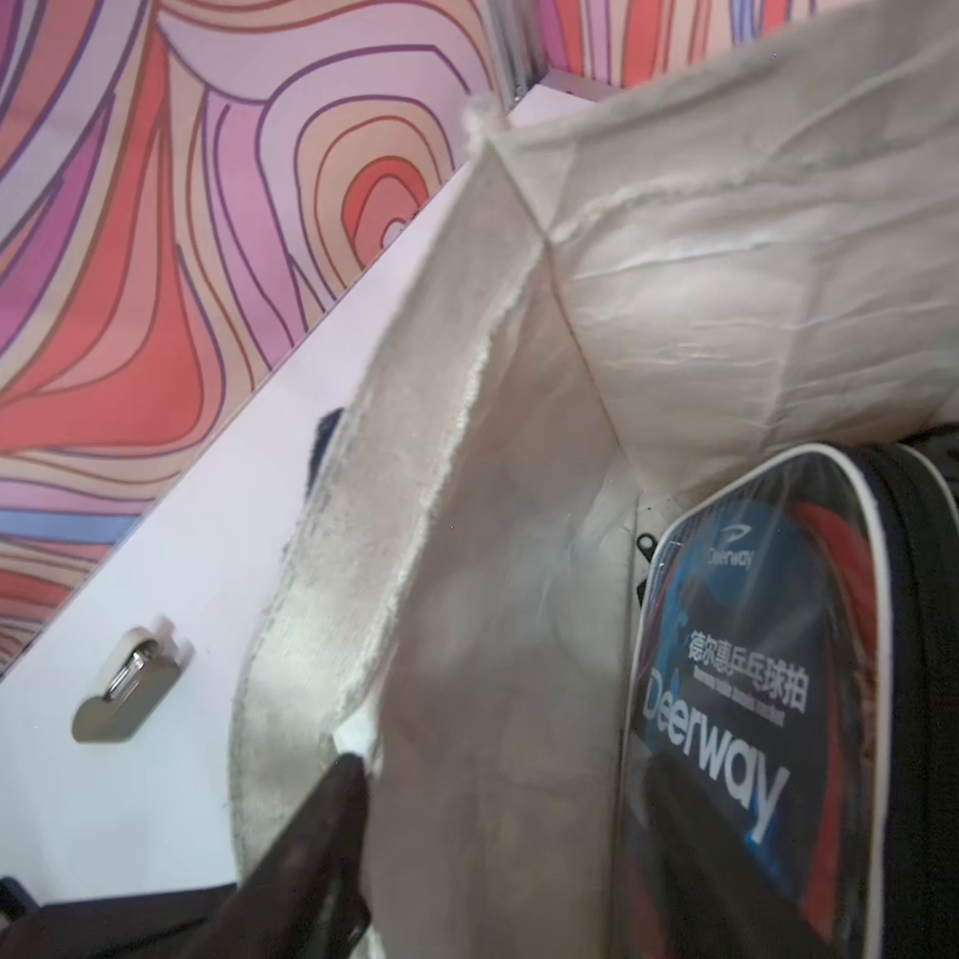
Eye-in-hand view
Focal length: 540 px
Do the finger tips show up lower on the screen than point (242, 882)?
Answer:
No.
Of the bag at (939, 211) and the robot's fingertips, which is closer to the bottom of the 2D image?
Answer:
The robot's fingertips are nearer the bottom of the 2D image than the bag at (939, 211).
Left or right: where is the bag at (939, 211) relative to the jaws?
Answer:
With respect to the fingers, the bag at (939, 211) is located on the right.
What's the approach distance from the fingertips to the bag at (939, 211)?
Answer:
Along the gripper's pointing direction, the bag at (939, 211) lies ahead of the fingertips by 63mm.
